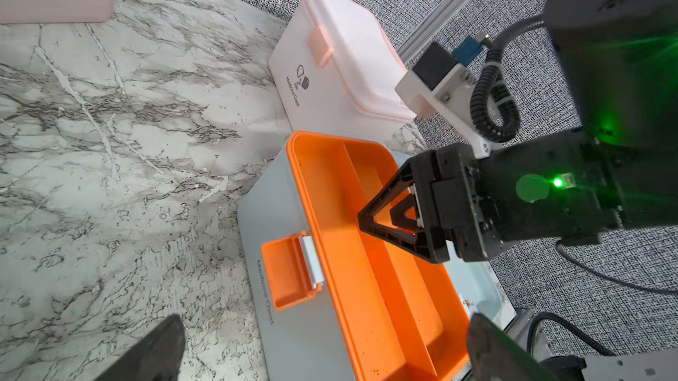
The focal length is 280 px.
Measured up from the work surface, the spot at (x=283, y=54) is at 4.8 cm.
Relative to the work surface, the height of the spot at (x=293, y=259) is 11.0 cm.
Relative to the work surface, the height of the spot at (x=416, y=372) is 10.8 cm.
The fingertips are 19.9 cm off the work surface.
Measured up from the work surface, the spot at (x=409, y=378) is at 10.4 cm.
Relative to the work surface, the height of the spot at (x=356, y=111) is 11.8 cm.
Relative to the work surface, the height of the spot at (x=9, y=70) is 0.0 cm.
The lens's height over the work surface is 28.5 cm.
